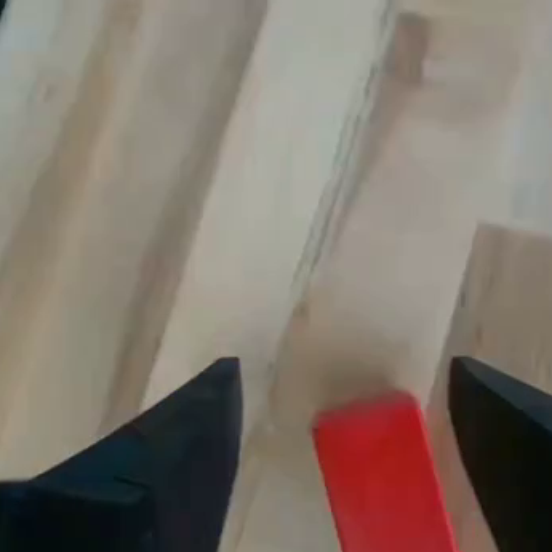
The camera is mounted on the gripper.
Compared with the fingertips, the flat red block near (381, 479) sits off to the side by 8 millimeters to the right.
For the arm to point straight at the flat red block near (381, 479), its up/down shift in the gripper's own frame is 30 millimeters down.
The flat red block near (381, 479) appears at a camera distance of 124 millimeters.
